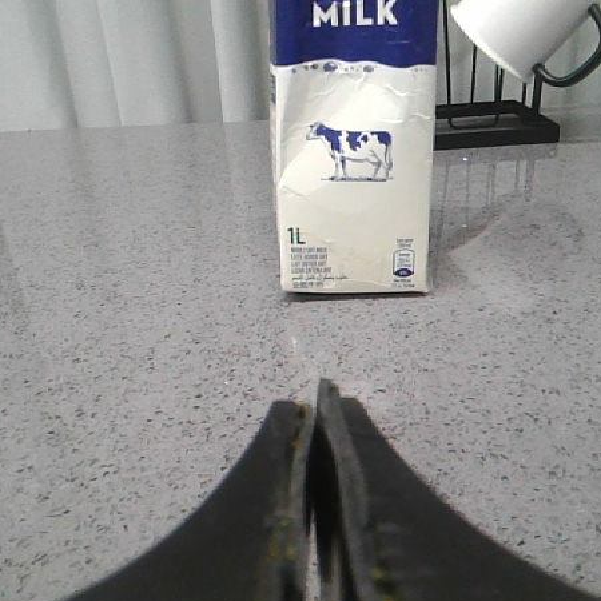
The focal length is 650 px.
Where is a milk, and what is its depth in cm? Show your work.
Location: (353, 63)
Edge pixels: (273, 146), (432, 146)
Size in pixels = 432 - 273 = 159 px
Physical size: about 7.2 cm
Depth = focal length * physical size / size in pixels = 650 * 7.2 / 159 = 29.4 cm
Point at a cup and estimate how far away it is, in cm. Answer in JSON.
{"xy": [518, 32], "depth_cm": 51.4}
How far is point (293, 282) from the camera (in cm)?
32.4
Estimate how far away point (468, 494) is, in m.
0.207
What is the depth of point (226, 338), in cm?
30.4
